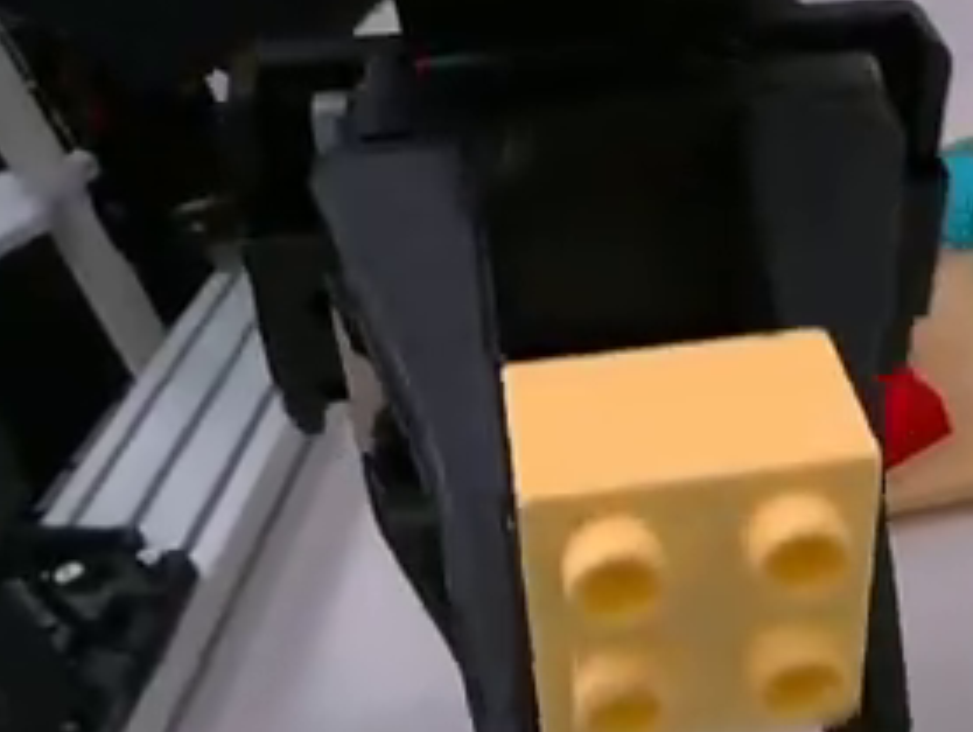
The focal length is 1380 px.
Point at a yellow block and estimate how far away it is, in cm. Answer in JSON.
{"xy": [687, 569], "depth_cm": 11.9}
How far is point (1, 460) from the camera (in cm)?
46.5
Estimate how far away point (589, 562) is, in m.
0.114
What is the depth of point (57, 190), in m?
1.132
